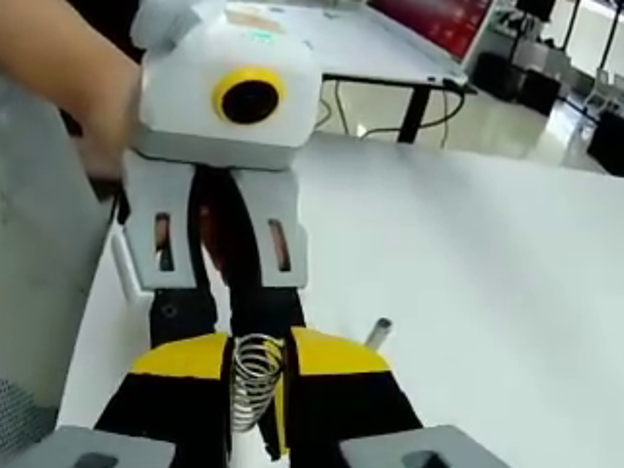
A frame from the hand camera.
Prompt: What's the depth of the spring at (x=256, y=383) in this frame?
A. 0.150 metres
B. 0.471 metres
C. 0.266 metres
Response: A

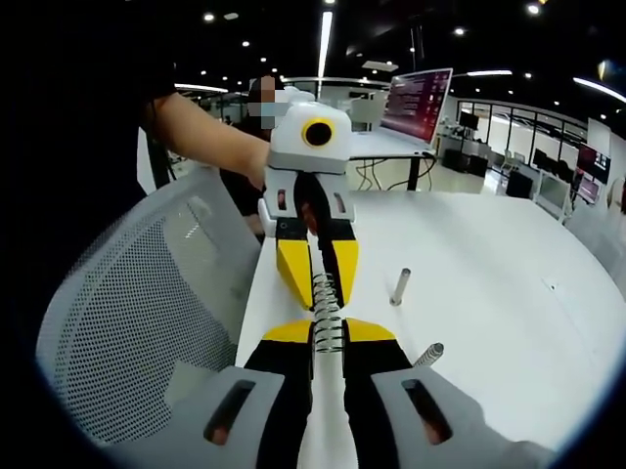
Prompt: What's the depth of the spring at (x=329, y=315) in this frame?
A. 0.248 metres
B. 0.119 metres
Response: B

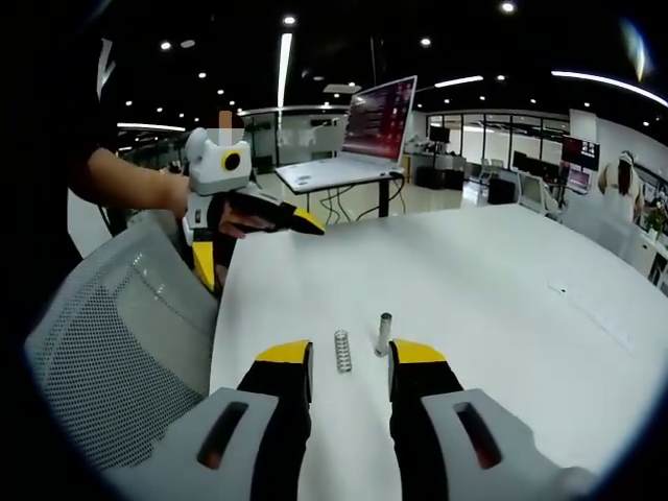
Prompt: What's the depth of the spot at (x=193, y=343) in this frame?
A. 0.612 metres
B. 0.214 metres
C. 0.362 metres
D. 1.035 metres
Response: B

